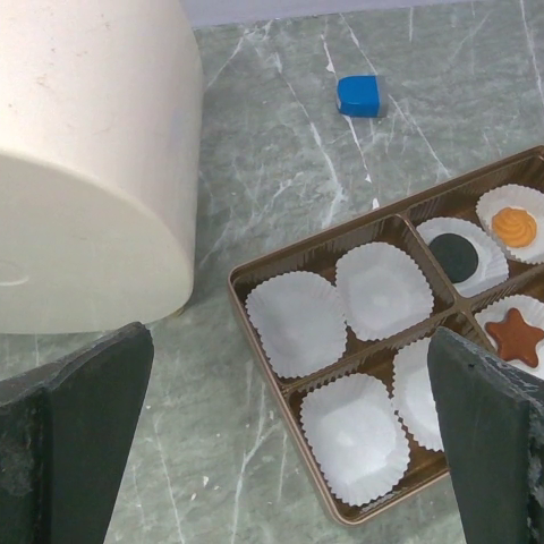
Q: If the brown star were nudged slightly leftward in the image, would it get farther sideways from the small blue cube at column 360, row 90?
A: no
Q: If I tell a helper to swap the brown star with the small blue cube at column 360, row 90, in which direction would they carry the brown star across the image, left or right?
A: left
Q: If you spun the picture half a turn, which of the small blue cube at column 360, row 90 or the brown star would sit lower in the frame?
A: the small blue cube
